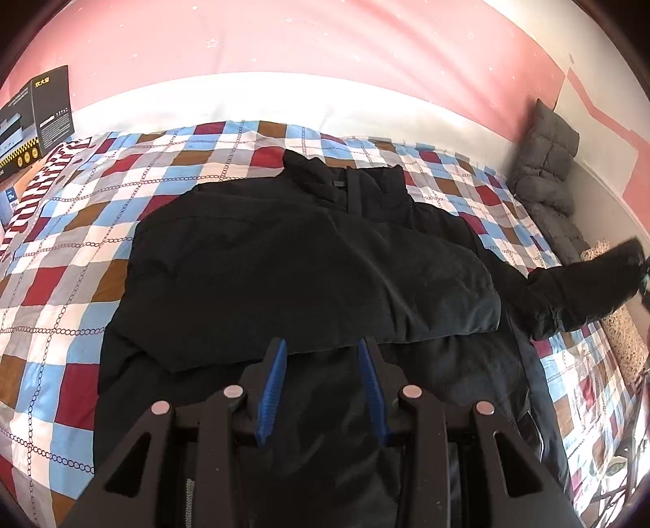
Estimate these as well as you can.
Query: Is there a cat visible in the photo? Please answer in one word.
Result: No
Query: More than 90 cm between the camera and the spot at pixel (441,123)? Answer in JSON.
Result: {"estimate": false}
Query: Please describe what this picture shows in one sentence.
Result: A black jacket lies spread out on a multicoloured checked cover, with a pink and white wall behind it and two dark gripper fingers with blue pads in the foreground.
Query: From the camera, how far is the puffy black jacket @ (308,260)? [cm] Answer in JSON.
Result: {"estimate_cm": 20.0}
